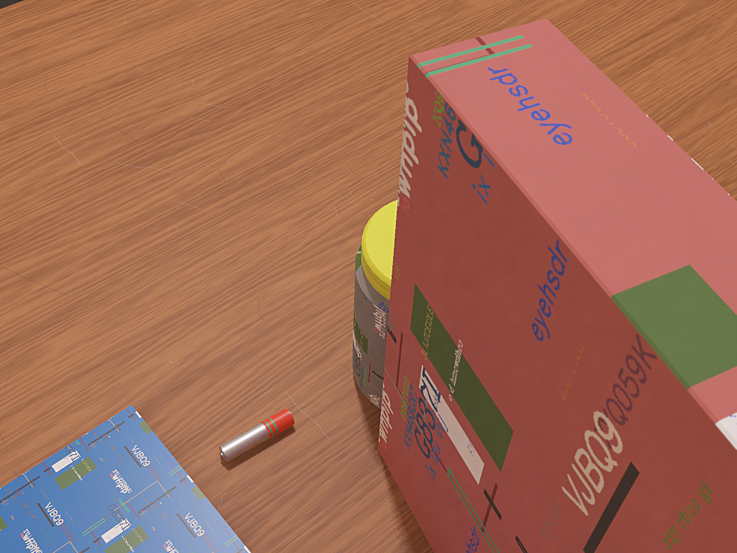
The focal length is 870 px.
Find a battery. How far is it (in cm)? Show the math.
Pixel: (256, 435)
Edges: (221, 455), (291, 415)
Size in the image = √((291 - 221)² + (455 - 415)²) = 81 px
Actual size ≈ 4.5 cm
Depth = focal length × actual size / size in the image = 870 × 4.5 / 81 = 48.3 cm
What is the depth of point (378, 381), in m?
0.491
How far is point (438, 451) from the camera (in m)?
0.399
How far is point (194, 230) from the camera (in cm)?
60.4
